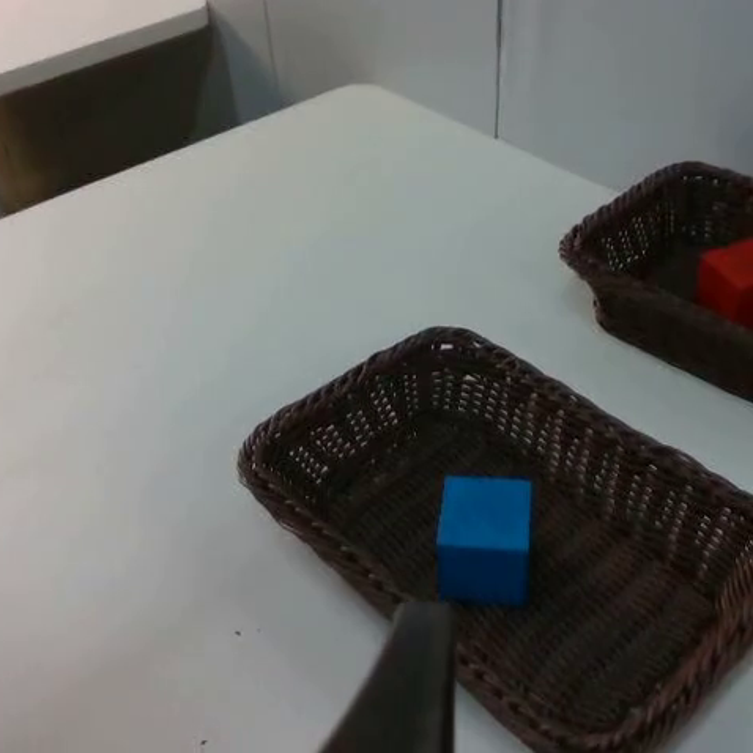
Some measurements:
If the photo is rotated 180 degrees, on which side of the red cube near 744,279 does the blue cube near 482,547 appear, right or left?
Right
Which way could the blue cube near 482,547 slide in the image and risk hitting the red cube near 744,279, left or right?
Right
If the image is read out row by row starting from the top, is the red cube near 744,279 reached after the blue cube near 482,547?
No
